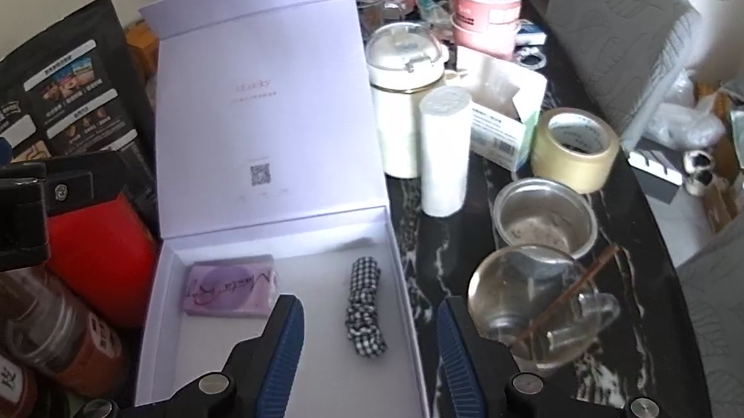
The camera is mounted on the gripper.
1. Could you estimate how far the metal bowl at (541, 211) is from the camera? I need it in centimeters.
38.6 centimeters
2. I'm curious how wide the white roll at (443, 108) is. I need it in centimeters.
4.6 centimeters
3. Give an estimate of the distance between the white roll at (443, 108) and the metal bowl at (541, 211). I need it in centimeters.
15.3 centimeters
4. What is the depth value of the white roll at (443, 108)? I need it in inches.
13.2 inches
